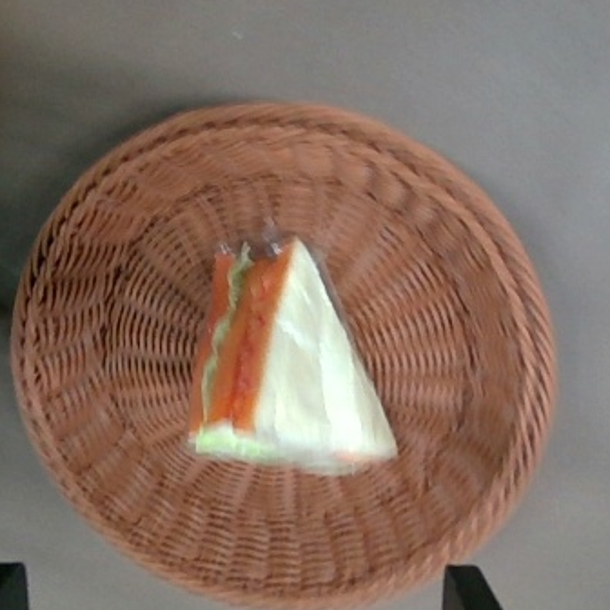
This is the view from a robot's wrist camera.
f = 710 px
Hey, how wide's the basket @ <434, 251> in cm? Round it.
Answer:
29
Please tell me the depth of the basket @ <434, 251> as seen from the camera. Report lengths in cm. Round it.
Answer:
39
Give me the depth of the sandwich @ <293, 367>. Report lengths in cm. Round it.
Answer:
33
